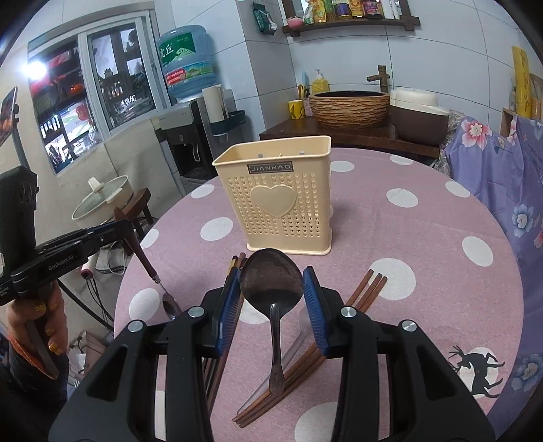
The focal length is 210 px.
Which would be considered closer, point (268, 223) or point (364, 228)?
point (268, 223)

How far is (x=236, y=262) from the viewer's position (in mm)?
315

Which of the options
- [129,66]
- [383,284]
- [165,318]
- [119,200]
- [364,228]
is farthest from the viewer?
[129,66]

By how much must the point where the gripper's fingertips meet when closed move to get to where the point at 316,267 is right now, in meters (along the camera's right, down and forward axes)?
(0.061, 0.031, 0.154)

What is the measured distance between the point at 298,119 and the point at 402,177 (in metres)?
0.82

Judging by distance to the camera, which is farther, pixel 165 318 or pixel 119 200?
pixel 119 200

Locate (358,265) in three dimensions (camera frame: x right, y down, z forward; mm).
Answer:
(121, 64, 270)

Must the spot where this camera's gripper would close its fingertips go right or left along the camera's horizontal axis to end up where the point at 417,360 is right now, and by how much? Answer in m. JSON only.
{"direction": "right", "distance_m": 0.050}

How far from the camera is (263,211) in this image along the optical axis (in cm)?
27.5

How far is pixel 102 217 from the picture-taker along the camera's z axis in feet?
1.75

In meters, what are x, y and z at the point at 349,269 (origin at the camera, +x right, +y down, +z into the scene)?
(0.107, 0.068, 0.269)

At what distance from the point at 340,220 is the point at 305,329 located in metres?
0.20

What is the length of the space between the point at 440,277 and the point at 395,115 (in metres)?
0.60

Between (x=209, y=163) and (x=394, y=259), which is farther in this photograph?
(x=209, y=163)

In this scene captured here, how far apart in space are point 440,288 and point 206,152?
99.1 cm

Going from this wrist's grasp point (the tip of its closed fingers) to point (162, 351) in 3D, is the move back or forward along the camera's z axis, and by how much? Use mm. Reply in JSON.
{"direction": "back", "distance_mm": 65}

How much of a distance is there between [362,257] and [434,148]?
590 mm

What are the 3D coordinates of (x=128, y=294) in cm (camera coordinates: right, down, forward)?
(-26.3, 13.7, 29.9)

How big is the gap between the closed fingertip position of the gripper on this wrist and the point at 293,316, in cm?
13.2

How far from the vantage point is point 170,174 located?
43.87 inches

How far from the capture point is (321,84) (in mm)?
976

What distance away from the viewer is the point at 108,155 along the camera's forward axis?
0.77m

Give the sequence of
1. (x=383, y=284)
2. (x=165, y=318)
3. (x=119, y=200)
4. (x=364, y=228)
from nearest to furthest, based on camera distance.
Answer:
1. (x=383, y=284)
2. (x=165, y=318)
3. (x=364, y=228)
4. (x=119, y=200)

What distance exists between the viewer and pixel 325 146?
247 millimetres

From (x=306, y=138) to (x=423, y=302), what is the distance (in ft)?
0.86

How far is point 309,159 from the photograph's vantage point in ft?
0.68

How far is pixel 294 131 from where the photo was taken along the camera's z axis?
2.868 feet
